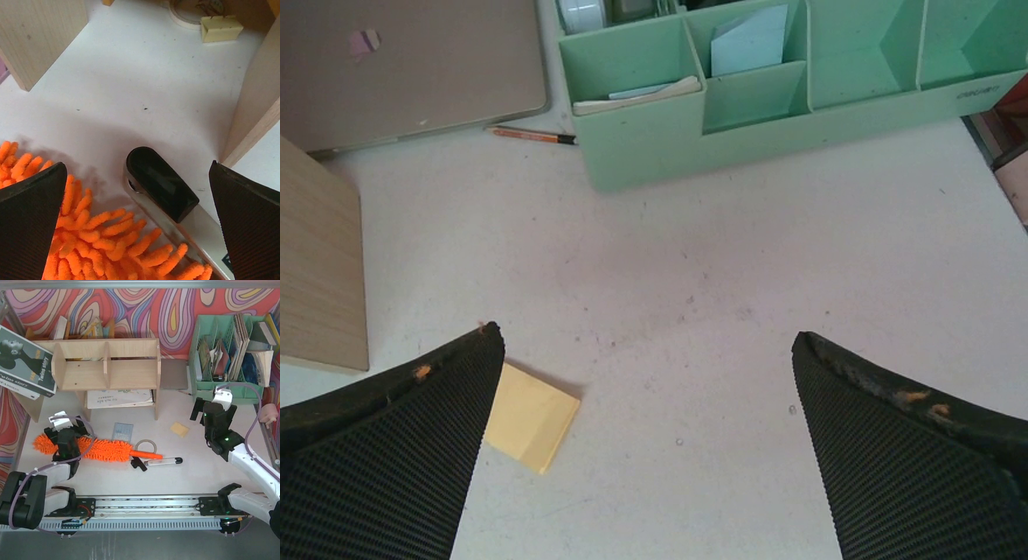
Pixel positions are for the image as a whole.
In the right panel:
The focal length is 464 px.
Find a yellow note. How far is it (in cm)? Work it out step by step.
Pixel: (528, 416)
Edge pixels: (507, 453), (543, 382)
Span in pixels = √((543 − 507)² + (453 − 382)²) = 80 px
Real span ≈ 5.1 cm
Depth = focal length × real span / span in pixels = 464 × 5.1 / 80 = 29.6 cm
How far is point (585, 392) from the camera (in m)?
0.312
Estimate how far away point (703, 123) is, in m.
0.333
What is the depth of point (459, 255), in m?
0.348
